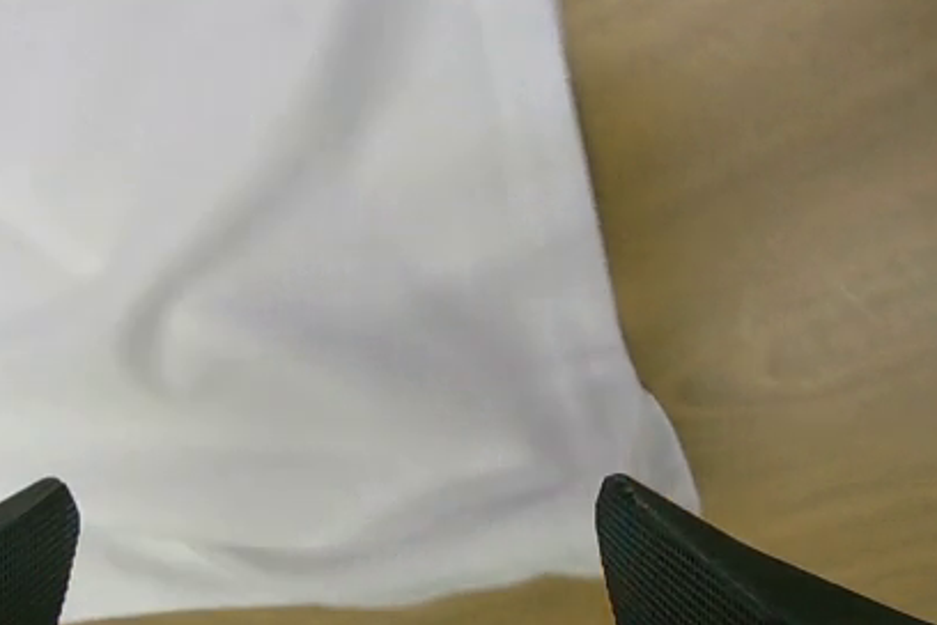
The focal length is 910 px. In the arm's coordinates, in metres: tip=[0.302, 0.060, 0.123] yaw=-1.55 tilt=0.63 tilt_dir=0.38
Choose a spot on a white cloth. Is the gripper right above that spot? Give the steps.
White cloth: at (134, 159)
Spot straight below the gripper: (444, 338)
Offset right in the image ≈ -0.088 m
Offset up in the image ≈ 0.049 m
Image right, in the arm's axes = (cos(yaw), sin(yaw)) = (cos(-1.55), sin(-1.55)) = (0.021, -1.000)
Image up, in the arm's axes = (-sin(yaw), cos(yaw)) = (1.000, 0.021)
Move = offset right * image right + offset up * image up = -0.088 * (0.021, -1.000) + 0.049 * (1.000, 0.021) = (0.047, 0.089) m
Target = tip + move = (0.302, 0.060) + (0.047, 0.089) = (0.349, 0.149) m
Length of the move = sqrt(0.047^2 + 0.089^2) = 0.101 m
Lined up (within 0.02 m)? 0.101 >= 0.02, so no
